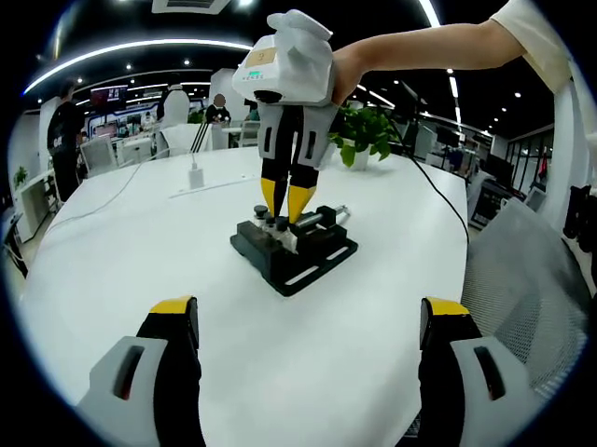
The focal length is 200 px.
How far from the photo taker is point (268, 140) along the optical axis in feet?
0.63

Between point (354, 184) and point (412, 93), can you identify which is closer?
point (354, 184)

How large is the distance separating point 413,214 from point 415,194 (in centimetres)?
23.7

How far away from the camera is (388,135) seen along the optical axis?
28.63 inches

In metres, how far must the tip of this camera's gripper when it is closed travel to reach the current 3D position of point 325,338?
0.08

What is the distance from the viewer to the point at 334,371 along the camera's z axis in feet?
0.43

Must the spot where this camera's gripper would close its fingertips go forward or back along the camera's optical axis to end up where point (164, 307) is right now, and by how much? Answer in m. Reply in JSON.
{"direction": "back", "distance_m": 0.043}

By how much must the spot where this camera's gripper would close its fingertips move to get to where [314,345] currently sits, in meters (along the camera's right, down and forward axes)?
(0.005, 0.060, 0.040)

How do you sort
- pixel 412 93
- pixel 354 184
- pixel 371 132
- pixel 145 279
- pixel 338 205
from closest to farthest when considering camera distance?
pixel 145 279 < pixel 338 205 < pixel 354 184 < pixel 371 132 < pixel 412 93

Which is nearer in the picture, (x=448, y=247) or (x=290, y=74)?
(x=290, y=74)

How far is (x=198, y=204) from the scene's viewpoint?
15.48 inches

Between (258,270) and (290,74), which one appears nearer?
(290,74)

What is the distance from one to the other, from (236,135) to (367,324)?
3626 mm

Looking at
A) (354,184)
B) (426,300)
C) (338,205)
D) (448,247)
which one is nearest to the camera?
(426,300)

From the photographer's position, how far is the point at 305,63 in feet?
0.35

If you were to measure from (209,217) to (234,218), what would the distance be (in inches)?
2.01

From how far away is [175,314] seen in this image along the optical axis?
0.07 metres

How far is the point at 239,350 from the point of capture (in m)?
0.14

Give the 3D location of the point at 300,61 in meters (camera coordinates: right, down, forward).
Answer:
(-0.003, -0.106, 0.103)

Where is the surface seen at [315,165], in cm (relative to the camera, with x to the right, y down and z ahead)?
(0.9, -4.9, 17.9)

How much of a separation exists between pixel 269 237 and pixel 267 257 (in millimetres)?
33

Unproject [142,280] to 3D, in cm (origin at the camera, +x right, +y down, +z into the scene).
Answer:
(-21.0, 8.1, 17.9)

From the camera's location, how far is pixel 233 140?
10.296 ft

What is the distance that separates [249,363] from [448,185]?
115.6 centimetres

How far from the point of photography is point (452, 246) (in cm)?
34.1

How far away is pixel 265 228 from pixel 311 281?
0.279 feet

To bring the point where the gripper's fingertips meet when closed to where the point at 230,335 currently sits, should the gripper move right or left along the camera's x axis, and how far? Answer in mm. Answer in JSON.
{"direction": "left", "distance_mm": 74}
